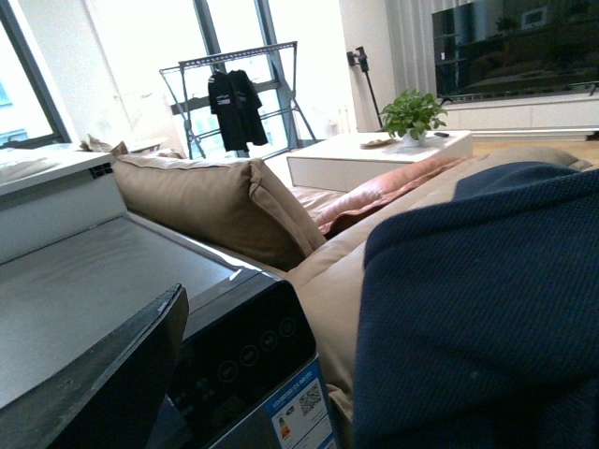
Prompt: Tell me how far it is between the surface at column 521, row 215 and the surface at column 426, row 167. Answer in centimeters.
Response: Just about 108.4 cm.

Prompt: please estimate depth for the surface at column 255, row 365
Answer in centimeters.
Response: Somewhere near 31.8 cm.

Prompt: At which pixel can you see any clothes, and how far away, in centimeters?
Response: column 477, row 310, 7.3 cm

